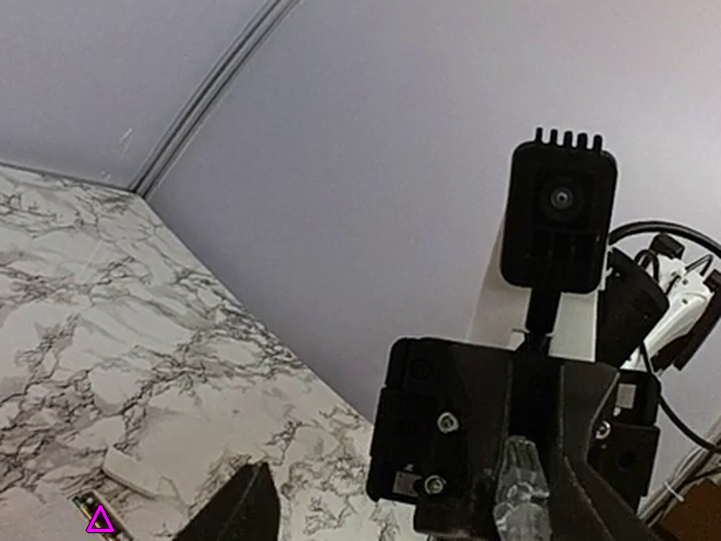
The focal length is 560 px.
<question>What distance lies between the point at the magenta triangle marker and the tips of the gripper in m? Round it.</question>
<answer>0.33 m.</answer>
